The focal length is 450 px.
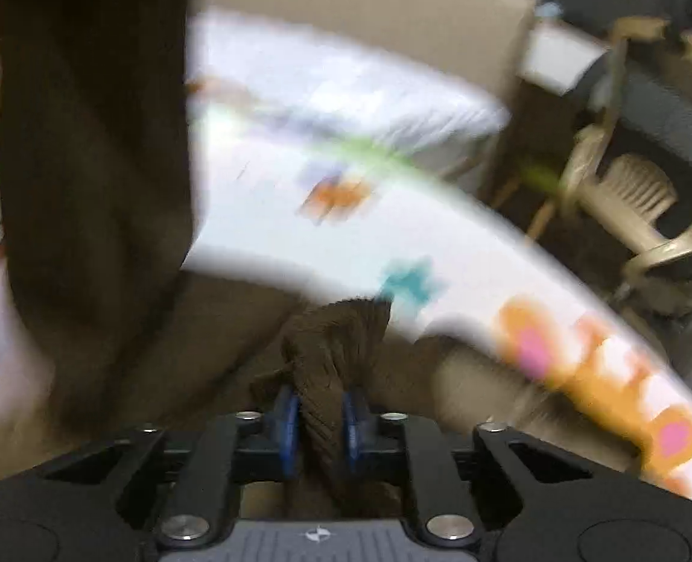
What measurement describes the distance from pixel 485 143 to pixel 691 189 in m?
0.571

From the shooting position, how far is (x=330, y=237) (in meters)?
0.311

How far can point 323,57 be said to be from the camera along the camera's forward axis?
0.970m

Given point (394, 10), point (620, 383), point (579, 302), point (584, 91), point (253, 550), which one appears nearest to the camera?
point (253, 550)

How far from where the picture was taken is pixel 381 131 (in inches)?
24.35

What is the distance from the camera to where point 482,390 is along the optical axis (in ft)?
0.738

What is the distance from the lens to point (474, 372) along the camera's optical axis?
0.234 m

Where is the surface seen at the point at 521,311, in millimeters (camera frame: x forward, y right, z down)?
(291, 120, 20)

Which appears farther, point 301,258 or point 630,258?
point 630,258

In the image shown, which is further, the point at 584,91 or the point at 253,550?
the point at 584,91

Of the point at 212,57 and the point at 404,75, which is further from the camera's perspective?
the point at 404,75

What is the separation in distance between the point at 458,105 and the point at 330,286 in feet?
2.443

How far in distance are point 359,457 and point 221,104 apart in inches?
21.01

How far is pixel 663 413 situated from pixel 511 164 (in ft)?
4.330

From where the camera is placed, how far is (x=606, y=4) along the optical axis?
42.86 inches

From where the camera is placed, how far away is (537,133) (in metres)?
1.299

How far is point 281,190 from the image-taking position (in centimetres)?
34.2

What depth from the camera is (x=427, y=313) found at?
273 mm

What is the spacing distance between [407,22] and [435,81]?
281mm

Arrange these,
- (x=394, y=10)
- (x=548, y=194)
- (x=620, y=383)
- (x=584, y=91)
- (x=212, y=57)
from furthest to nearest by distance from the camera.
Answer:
(x=548, y=194) → (x=394, y=10) → (x=584, y=91) → (x=212, y=57) → (x=620, y=383)

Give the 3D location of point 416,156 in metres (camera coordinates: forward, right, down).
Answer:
(0.723, 0.118, -0.207)

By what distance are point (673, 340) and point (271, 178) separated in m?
1.520

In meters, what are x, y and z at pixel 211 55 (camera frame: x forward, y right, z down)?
(0.799, -0.265, -0.458)
